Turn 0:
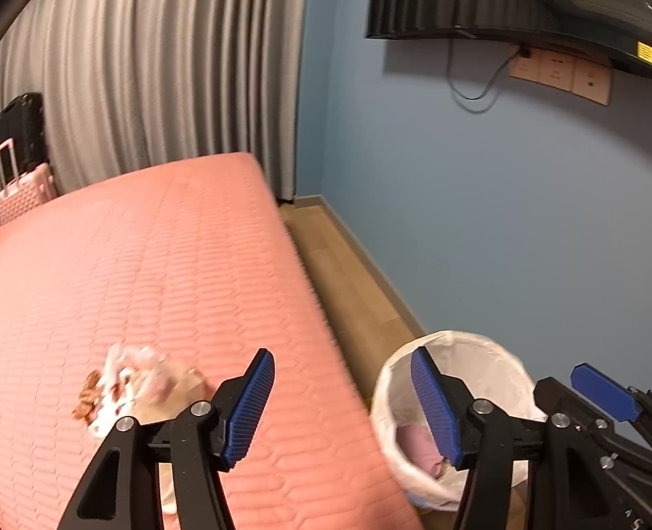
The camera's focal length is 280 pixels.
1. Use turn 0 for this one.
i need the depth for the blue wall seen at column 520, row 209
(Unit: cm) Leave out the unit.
51.9
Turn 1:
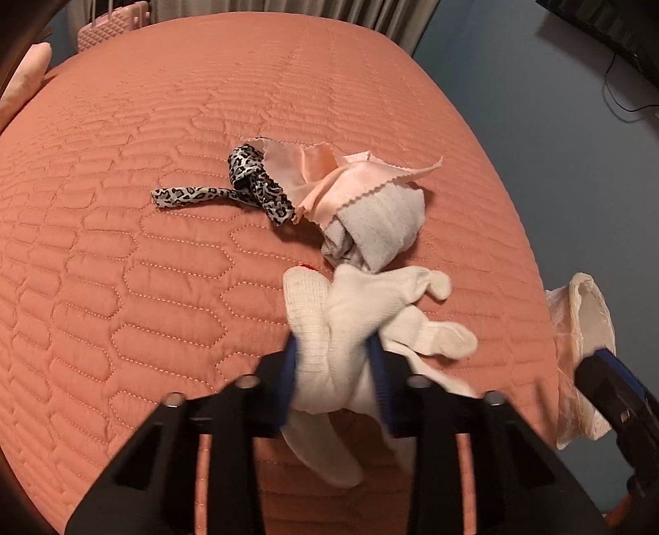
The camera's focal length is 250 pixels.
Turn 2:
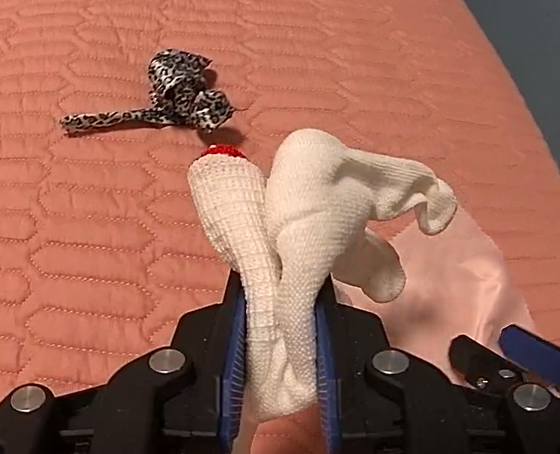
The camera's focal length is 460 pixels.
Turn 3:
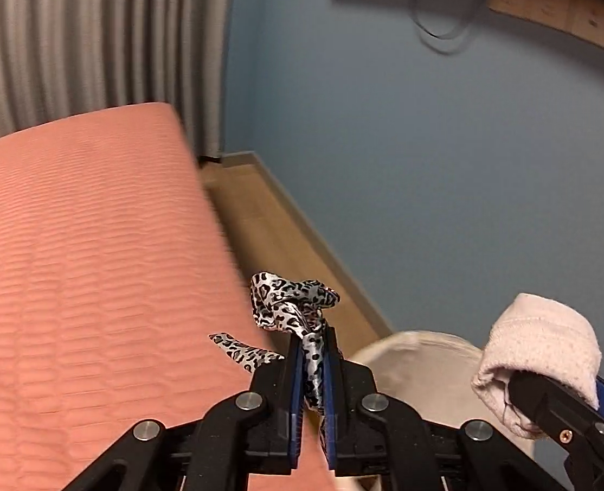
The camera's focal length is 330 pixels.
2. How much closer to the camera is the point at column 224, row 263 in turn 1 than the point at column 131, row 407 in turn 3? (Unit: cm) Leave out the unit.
15.7
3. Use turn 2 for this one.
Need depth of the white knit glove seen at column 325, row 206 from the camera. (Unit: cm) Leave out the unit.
10.1
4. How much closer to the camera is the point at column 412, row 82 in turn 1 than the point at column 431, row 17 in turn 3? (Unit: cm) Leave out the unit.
22.1
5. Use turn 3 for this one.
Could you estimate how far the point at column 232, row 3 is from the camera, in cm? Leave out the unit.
122.3
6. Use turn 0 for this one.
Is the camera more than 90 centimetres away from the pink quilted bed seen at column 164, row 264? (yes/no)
no
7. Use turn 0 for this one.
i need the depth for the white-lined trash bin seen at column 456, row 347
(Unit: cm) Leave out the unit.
37.4
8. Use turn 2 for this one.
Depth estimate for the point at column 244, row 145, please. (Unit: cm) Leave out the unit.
27.1
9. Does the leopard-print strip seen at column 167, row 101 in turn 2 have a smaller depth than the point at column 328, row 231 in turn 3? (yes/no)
yes
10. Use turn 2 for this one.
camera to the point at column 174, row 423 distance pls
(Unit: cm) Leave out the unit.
7.0
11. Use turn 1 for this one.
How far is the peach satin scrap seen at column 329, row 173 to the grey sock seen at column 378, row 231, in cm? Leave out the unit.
3.8
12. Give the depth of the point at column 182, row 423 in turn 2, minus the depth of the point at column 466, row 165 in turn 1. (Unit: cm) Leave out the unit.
-16.5
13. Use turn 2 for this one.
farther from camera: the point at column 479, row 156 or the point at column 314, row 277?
point at column 479, row 156
